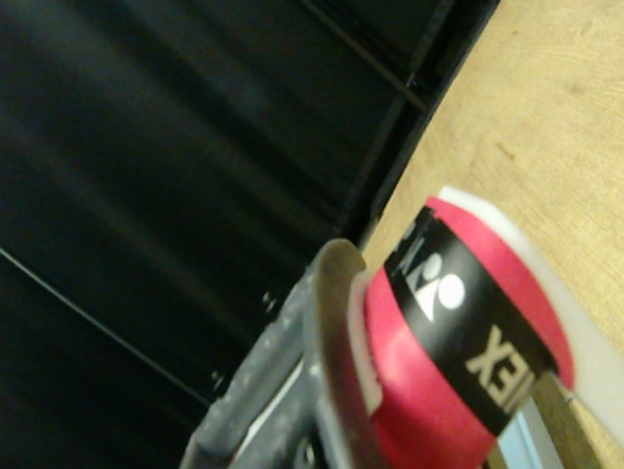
does the surface at (161, 180) sit further than 30 cm away from the lens
Reply YES or NO. YES
does the surface at (39, 2) sit further than 120 cm away from the lens
Reply YES or NO. NO
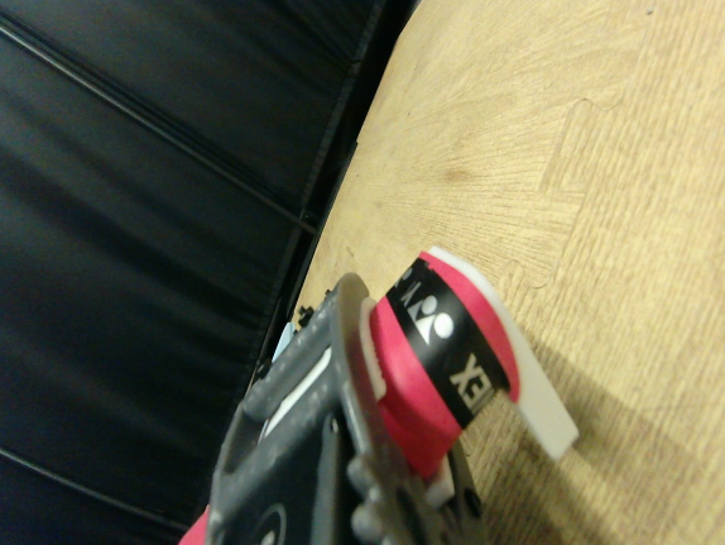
does the surface at (298, 127) sit further than 40 cm away from the lens
Reply YES or NO. YES
does the surface at (191, 302) sit further than 32 cm away from the lens
Reply YES or NO. YES
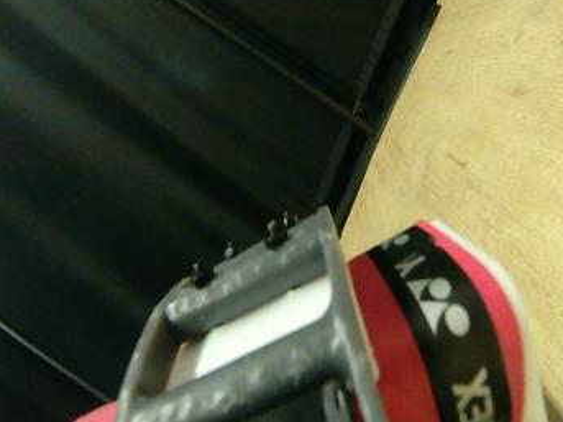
does the surface at (186, 233) sit further than 30 cm away from the lens
Reply YES or NO. YES
does the surface at (23, 158) sit further than 200 cm away from the lens
Reply YES or NO. NO
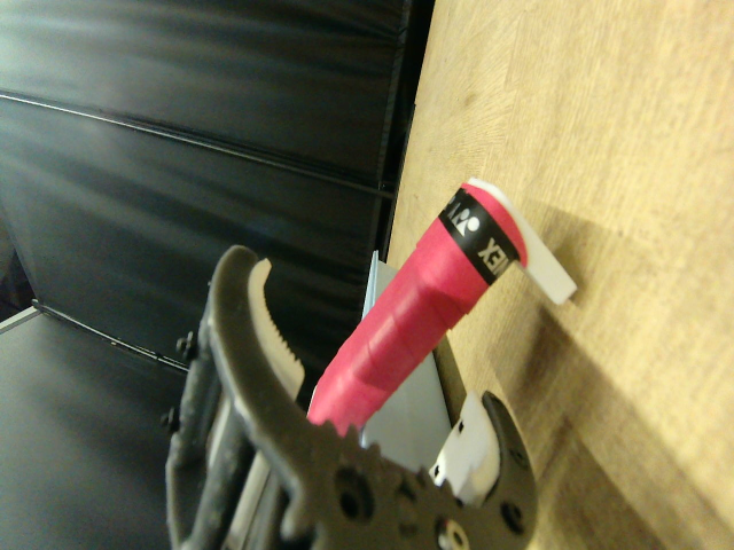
does the surface at (218, 87) sit further than 30 cm away from the lens
Reply YES or NO. YES
does the surface at (236, 165) sit further than 44 cm away from the lens
Reply YES or NO. YES
